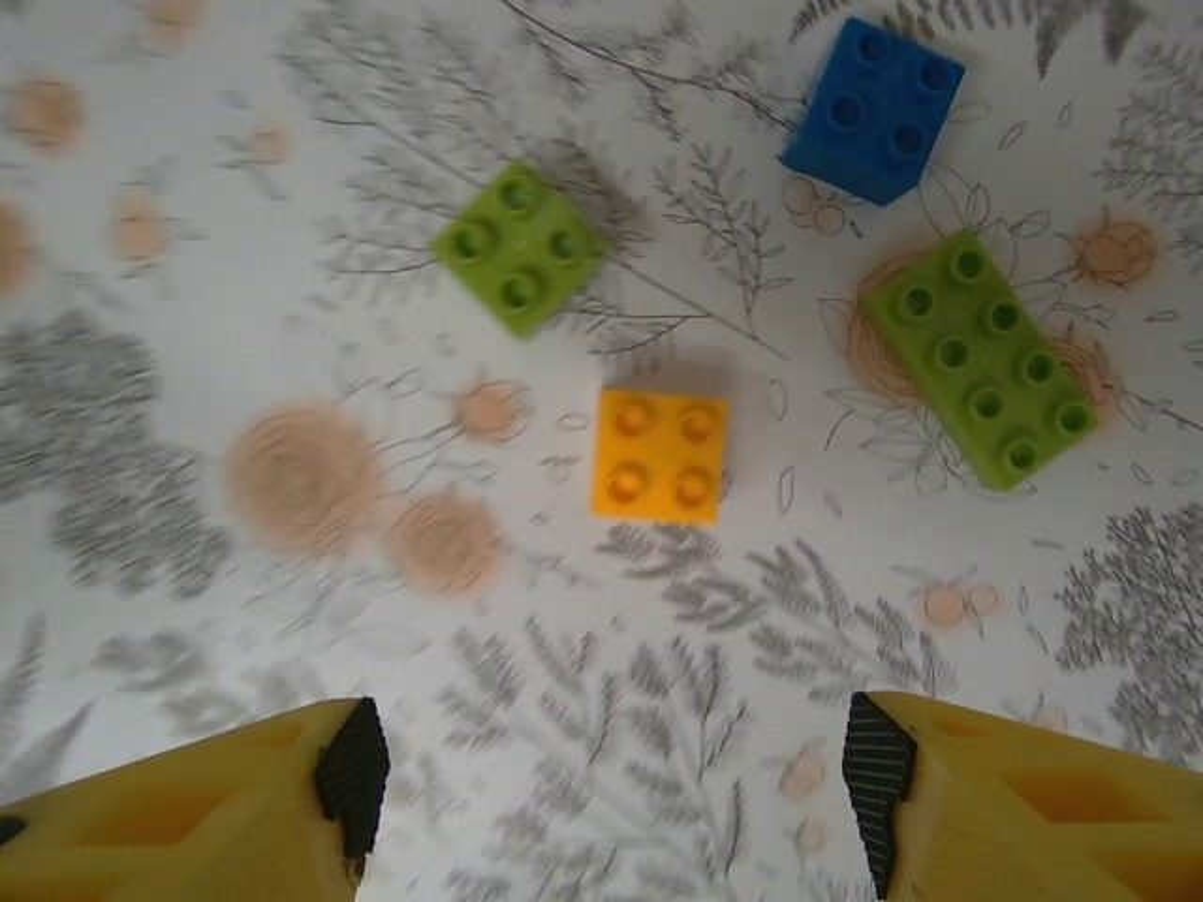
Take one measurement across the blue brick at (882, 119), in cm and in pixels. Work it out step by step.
Actual size ≈ 3.1 cm
Edges: (815, 89), (934, 142)
Size in the image = √((934 - 815)² + (142 - 89)²) = 130 px
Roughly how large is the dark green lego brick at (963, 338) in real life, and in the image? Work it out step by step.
Actual size ≈ 6.2 cm
Edges: (912, 264), (1047, 459)
Size in the image = √((1047 - 912)² + (459 - 264)²) = 237 px
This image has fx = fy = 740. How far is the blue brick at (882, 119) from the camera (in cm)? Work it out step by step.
Distance = focal length · actual size / size in the image = 740 · 3.1 / 130 = 17.6 cm
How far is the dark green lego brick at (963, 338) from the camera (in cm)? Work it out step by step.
Distance = focal length · actual size / size in the image = 740 · 6.2 / 237 = 19.4 cm
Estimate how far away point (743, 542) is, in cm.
20.2
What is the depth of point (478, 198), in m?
0.174
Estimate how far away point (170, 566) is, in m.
0.200
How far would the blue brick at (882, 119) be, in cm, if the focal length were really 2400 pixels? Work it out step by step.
Distance = focal length · actual size / size in the image = 2400 · 3.1 / 130 = 57.2 cm
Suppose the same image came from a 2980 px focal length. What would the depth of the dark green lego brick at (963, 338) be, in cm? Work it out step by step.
Distance = focal length · actual size / size in the image = 2980 · 6.2 / 237 = 78.0 cm
